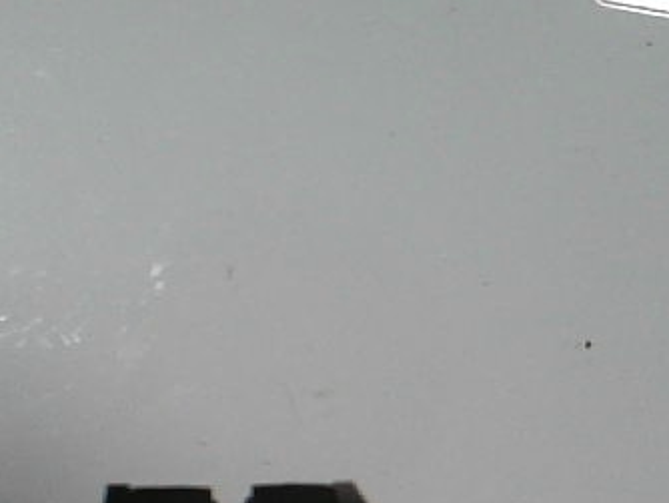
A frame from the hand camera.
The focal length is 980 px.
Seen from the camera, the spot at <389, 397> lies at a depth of 39.0 centimetres.
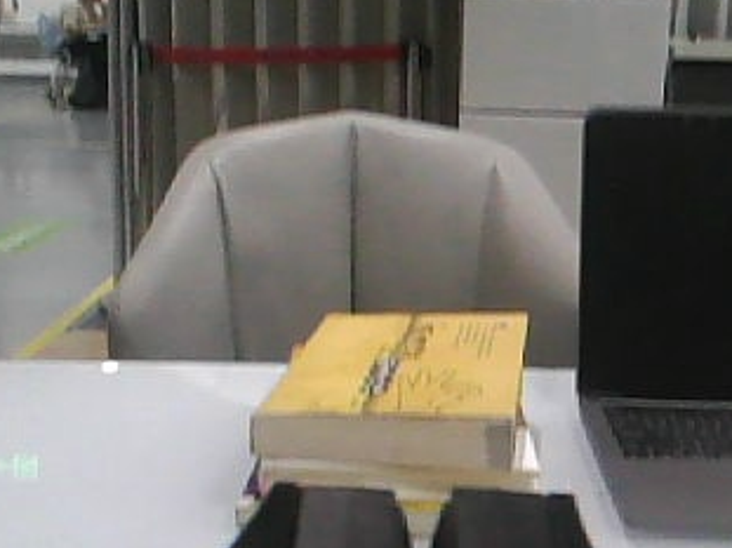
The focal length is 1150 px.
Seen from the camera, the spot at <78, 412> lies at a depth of 81.7 centimetres.
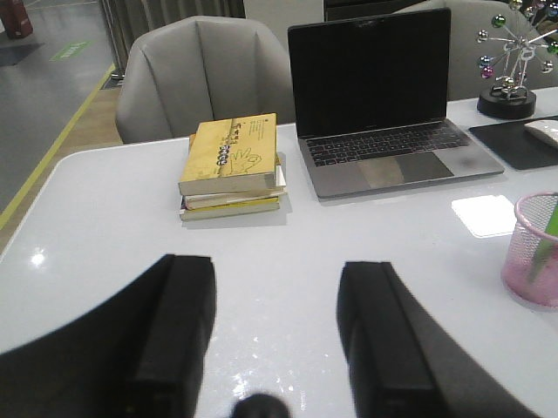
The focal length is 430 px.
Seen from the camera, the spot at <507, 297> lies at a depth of 48.5 centimetres.
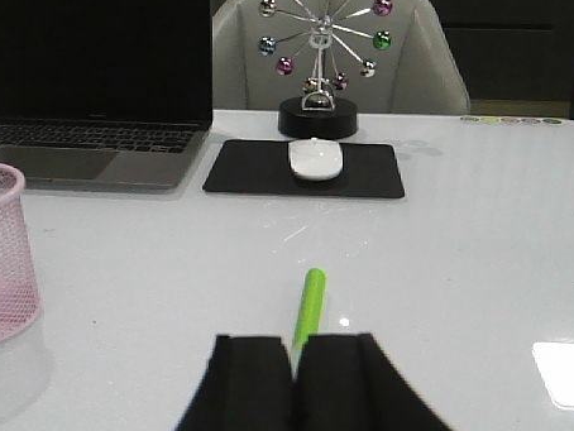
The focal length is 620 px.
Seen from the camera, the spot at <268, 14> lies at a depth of 78.6 centimetres.
